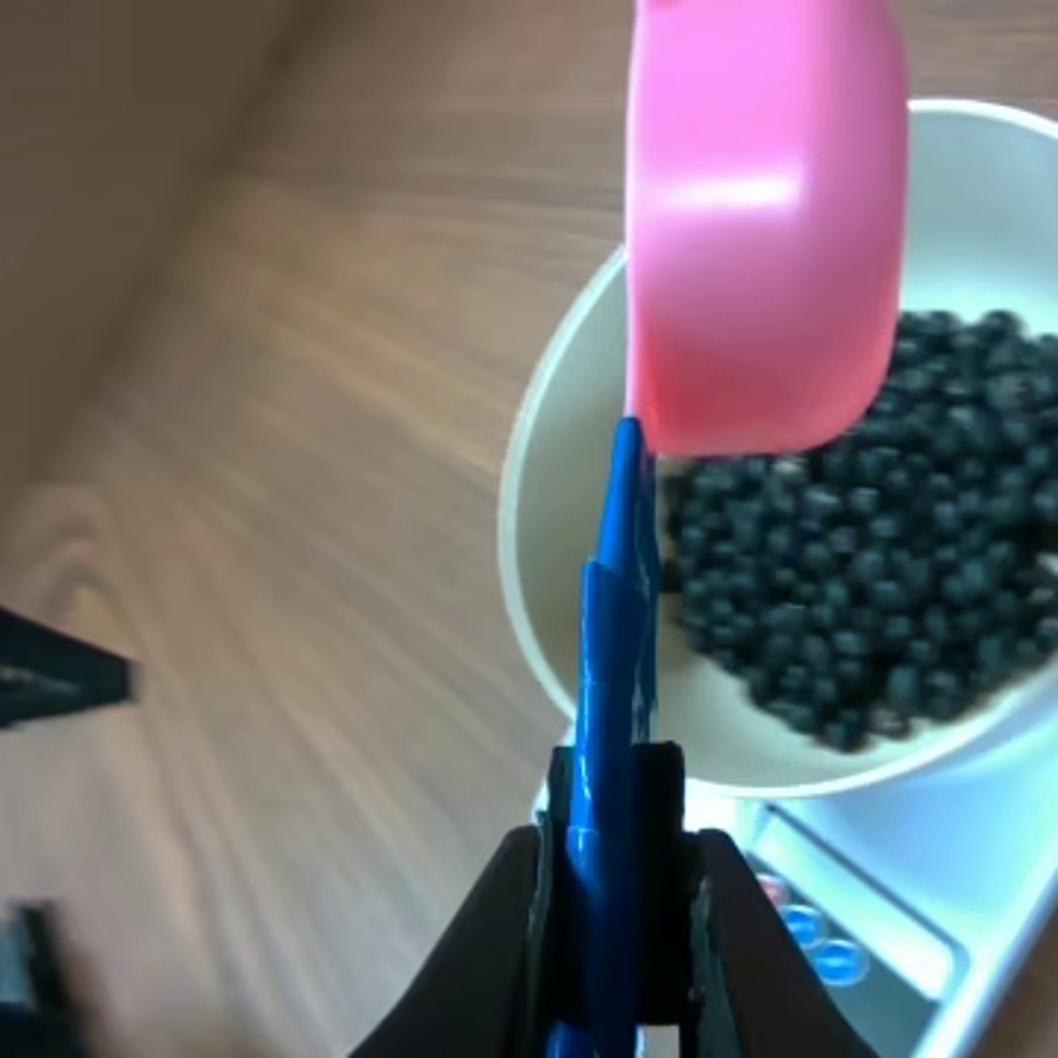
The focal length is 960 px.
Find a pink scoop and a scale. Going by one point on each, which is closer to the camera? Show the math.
Pink scoop: at (768, 86), depth ≈ 11.5 cm
Scale: at (918, 868), depth ≈ 24.0 cm
Depths: 11.5 < 24.0
Answer: pink scoop
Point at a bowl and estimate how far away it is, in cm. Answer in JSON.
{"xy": [1041, 239], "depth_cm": 22.5}
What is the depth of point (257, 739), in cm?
48.0
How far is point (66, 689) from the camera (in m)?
0.260
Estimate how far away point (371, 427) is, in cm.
51.3
